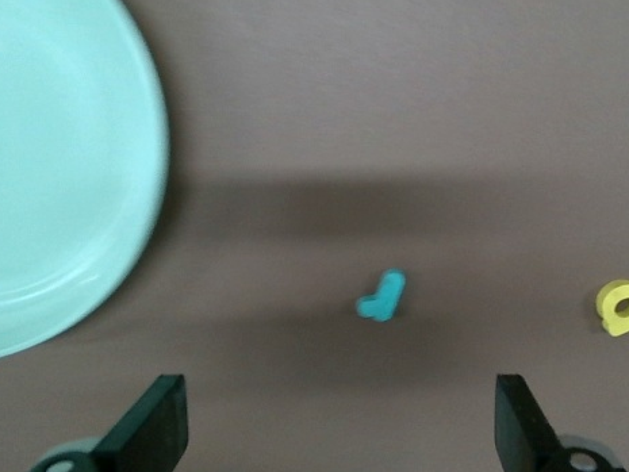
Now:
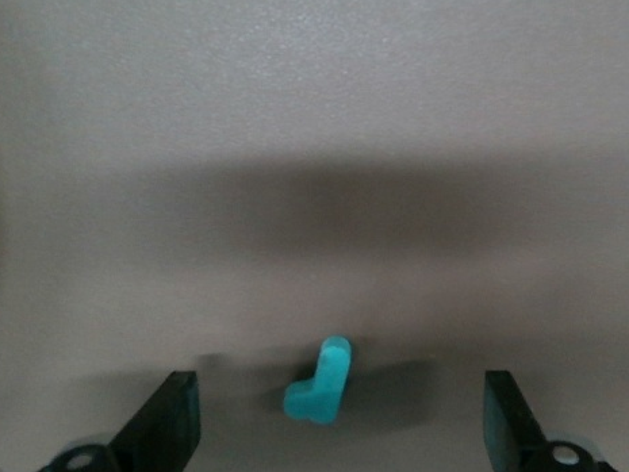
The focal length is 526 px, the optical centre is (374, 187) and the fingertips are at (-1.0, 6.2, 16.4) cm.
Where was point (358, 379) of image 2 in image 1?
[407, 294]
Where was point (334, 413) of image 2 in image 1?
[391, 313]
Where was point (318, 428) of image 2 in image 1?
[379, 322]
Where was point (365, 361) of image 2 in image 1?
[413, 285]
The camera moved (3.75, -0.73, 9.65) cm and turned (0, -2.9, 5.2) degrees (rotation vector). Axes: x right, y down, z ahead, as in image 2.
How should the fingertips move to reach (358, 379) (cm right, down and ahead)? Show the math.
Same point in image 1: (407, 294)
Lens distortion: small
With the camera's turn undone = (407, 294) rotated by (0, 2.9, -5.2) degrees = (443, 290)
Disparity in y = 290 − 379 = -89 px
Pixels from centre = 290 − 187 = 103 px
Depth = (focal length × move down − pixels from centre × move ahead) / disparity = (526 × (-0.73) − 103 × 9.65) / (-89) = (-383.98 − 993.95) / (-89) = -1377.93 / (-89) = 15.5 cm
Right of the camera = (x − centre x) × depth / focal length = (358 − 374) × 15.5 / 526 = -0.5 cm
Down from the camera = (y − centre y) × depth / focal length = (379 − 187) × 15.5 / 526 = 5.7 cm
Offset = (right, down, depth) − fingertips = (-0.5, 5.7, 15.5) − (-1.0, 6.2, 16.4) = (0.5, -0.5, -0.9) cm
Between the fingers? yes
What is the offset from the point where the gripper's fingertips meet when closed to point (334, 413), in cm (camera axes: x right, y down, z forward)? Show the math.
Same point in image 1: (391, 313)
Lens distortion: small
With the camera's turn undone = (391, 313) rotated by (0, 2.9, -5.2) degrees = (429, 310)
Disparity in y = 310 − 413 = -103 px
Pixels from centre = 310 − 187 = 123 px
Depth = (focal length × move down − pixels from centre × move ahead) / disparity = (526 × (-0.73) − 123 × 9.65) / (-103) = (-383.98 − 1186.95) / (-103) = -1570.93 / (-103) = 15.3 cm
Right of the camera = (x − centre x) × depth / focal length = (334 − 374) × 15.3 / 526 = -1.2 cm
Down from the camera = (y − centre y) × depth / focal length = (413 − 187) × 15.3 / 526 = 6.6 cm
Offset = (right, down, depth) − fingertips = (-1.2, 6.6, 15.3) − (-1.0, 6.2, 16.4) = (-0.2, 0.4, -1.1) cm
Between the fingers? yes
